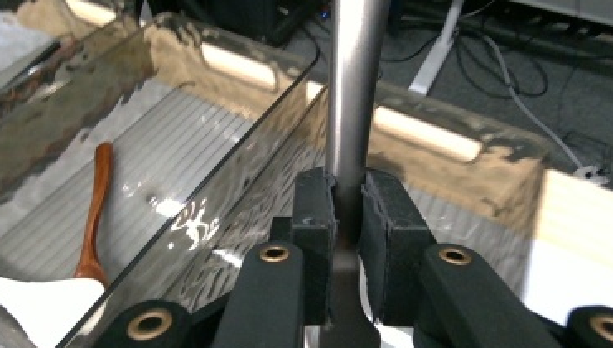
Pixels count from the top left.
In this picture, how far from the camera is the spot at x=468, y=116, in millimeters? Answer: 244 millimeters.
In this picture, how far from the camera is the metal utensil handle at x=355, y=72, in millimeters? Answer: 81 millimeters.
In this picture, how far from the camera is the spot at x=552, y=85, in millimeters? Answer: 1364 millimeters.
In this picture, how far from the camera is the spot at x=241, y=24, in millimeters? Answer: 1361 millimeters.
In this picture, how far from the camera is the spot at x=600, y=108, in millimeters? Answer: 1287 millimeters.
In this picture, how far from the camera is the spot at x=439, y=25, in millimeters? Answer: 1600 millimeters.
